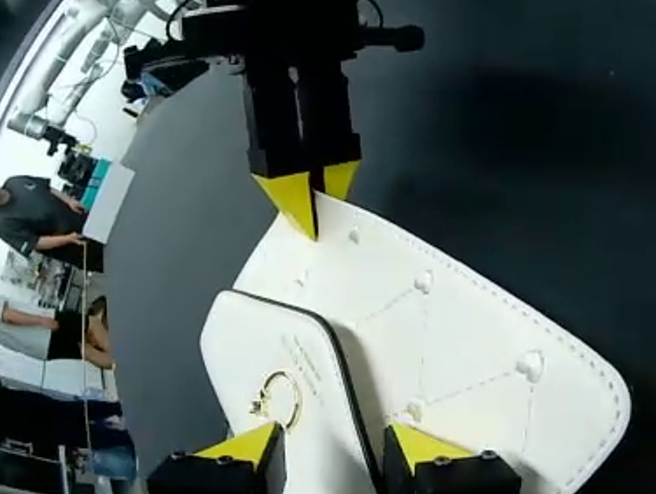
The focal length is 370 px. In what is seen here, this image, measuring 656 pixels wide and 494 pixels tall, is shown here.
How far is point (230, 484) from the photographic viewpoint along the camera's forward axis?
71 mm

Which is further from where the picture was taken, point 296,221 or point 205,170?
point 205,170

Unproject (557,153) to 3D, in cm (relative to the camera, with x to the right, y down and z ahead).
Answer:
(11.3, -5.1, 15.6)

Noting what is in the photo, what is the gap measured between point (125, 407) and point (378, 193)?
51.1cm

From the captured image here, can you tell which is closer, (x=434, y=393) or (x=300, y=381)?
(x=434, y=393)

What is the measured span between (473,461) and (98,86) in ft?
20.722

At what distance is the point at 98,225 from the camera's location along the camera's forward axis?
1.348 metres

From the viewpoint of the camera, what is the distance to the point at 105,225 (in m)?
1.340

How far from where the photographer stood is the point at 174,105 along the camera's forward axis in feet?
4.071

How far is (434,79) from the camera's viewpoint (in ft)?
0.799

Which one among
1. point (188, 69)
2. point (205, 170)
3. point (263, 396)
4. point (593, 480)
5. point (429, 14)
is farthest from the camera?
point (188, 69)

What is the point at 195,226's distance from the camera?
480 millimetres

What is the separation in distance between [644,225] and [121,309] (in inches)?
32.02

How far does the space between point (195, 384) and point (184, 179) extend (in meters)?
0.411

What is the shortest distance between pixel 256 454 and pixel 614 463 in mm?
129

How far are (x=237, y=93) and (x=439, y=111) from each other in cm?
47.7

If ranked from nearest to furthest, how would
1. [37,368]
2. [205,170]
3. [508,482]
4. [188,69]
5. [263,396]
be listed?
[508,482] → [263,396] → [205,170] → [37,368] → [188,69]

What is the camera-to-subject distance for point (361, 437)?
0.381 feet

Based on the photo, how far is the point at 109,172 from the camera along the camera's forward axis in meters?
1.394

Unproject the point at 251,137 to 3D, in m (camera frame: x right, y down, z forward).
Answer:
(-0.037, -0.054, 0.174)

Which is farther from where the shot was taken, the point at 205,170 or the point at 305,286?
the point at 205,170

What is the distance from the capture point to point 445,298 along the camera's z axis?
4.70 inches

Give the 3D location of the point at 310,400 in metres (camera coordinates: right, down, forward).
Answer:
(-0.007, 0.060, 0.137)
